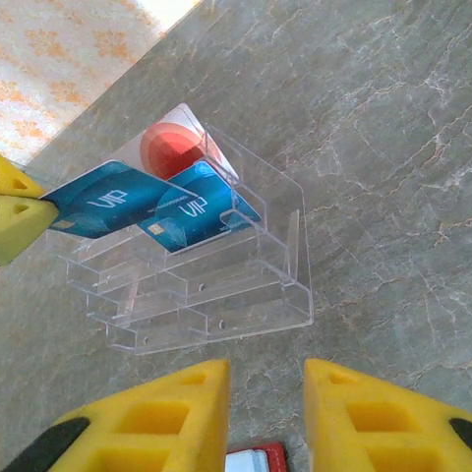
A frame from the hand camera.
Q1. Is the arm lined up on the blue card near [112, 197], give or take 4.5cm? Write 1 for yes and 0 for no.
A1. 0

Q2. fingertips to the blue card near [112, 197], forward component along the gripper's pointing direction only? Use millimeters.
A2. Around 114mm to go.

